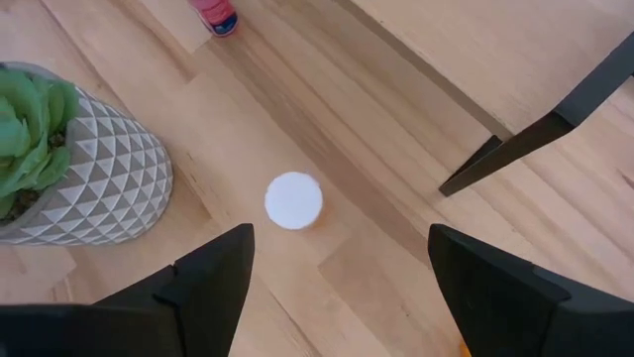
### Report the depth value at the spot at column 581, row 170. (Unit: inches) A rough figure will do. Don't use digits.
eleven inches

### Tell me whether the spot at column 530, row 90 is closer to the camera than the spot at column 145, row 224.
yes

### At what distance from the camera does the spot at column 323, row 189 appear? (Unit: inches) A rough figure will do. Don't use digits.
twelve inches

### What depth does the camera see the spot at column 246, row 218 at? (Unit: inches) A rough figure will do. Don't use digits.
thirteen inches

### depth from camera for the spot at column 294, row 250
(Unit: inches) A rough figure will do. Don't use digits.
twelve inches

